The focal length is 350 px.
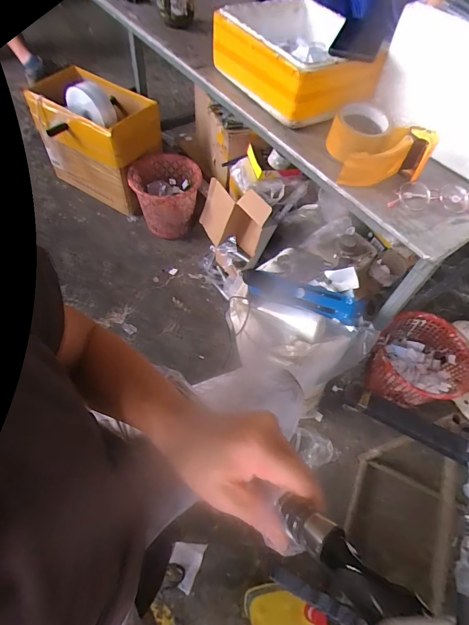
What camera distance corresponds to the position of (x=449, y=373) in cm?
108.8

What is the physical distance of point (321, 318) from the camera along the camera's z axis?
0.854 m

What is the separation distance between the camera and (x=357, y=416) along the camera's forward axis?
1.161 metres

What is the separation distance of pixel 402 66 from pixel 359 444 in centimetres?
98.5

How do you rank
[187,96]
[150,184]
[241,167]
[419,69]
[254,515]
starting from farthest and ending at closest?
[187,96]
[150,184]
[241,167]
[419,69]
[254,515]

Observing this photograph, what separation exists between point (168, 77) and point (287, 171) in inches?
57.52

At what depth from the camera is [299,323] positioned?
0.846 metres

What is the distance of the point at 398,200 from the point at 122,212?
4.265ft

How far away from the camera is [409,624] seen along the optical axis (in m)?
0.159

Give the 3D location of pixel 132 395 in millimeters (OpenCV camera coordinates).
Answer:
(-97, 78, 330)

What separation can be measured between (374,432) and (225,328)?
0.602 meters

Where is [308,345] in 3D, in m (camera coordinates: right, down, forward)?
(0.173, 0.077, 0.817)

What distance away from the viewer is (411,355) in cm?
109.0

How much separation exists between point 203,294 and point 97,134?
69.3 cm

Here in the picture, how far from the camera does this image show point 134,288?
1366mm

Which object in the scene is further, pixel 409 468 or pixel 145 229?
pixel 145 229

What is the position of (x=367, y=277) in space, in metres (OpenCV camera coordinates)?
(0.483, -0.127, 1.274)

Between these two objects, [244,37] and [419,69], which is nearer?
[419,69]

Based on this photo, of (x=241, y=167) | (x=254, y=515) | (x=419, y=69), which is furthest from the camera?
(x=241, y=167)

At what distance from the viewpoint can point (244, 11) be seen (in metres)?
0.720

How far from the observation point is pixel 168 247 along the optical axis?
1.468m

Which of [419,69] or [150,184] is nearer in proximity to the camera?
[419,69]

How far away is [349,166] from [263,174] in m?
0.763
